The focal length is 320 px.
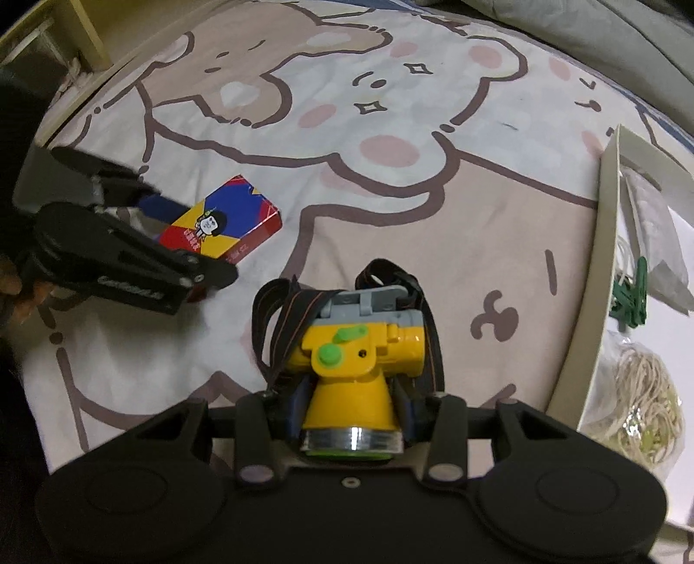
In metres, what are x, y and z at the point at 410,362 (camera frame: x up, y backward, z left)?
(-0.024, -0.128, -0.023)

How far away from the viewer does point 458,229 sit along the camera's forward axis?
0.694ft

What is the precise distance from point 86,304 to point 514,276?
34.1 centimetres

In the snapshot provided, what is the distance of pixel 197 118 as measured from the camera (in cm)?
28.2

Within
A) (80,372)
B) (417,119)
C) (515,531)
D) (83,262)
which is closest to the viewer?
(515,531)

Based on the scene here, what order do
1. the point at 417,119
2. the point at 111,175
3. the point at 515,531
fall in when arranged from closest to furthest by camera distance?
the point at 515,531
the point at 111,175
the point at 417,119

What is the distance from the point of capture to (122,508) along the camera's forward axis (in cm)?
3.6

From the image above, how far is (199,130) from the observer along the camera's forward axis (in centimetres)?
27.5

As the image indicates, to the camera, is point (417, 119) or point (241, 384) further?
point (417, 119)

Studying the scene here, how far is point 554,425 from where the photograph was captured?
68mm

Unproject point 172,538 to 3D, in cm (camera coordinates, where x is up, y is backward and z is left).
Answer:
(-3.7, -3.4, 2.8)

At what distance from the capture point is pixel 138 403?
0.18 m

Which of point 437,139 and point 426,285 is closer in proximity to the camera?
point 426,285

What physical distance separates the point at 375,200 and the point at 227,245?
0.354 feet

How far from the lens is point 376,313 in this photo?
13.6cm

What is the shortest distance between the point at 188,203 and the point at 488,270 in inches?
9.41

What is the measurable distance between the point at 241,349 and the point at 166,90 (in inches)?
14.78

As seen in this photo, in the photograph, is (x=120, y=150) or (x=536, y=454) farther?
(x=120, y=150)

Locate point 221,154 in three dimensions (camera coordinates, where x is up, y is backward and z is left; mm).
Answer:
(135, -257, 121)

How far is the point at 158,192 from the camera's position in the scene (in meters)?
0.19

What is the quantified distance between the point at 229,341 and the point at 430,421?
0.14 meters

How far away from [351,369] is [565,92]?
394 millimetres

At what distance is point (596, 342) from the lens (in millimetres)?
132
